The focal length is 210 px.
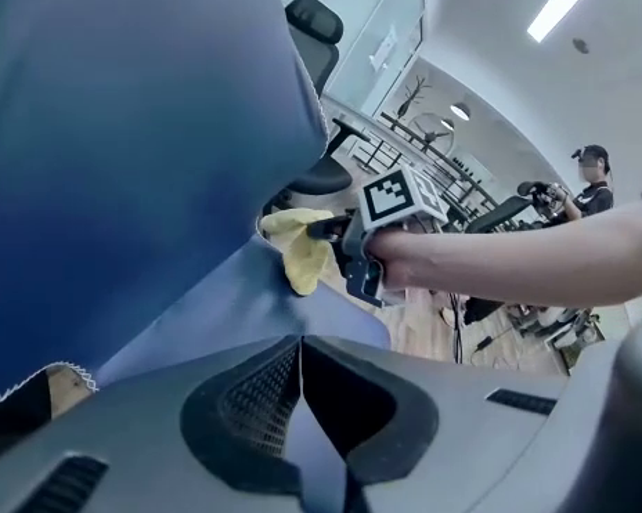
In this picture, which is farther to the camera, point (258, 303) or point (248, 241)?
point (248, 241)

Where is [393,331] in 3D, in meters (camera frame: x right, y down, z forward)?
(0.404, 0.415, 1.123)

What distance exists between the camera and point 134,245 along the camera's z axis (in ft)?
0.414

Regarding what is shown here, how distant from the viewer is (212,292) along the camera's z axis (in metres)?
0.287

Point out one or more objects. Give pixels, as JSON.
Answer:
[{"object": "backrest", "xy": [86, 133]}]

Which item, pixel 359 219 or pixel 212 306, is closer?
pixel 359 219

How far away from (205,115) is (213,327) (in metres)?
0.255

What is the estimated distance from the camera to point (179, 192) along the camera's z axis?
0.475 ft

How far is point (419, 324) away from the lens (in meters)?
1.310

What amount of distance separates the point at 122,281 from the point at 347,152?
381.7cm

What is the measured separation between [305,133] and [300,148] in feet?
0.080

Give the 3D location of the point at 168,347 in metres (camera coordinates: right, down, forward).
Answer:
(-0.182, 0.117, 0.207)

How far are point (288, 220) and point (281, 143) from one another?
0.132 m

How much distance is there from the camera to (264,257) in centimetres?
39.0

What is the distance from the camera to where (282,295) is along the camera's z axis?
1.192 ft

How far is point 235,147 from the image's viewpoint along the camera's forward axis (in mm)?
183

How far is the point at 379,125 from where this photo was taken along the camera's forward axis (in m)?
1.068
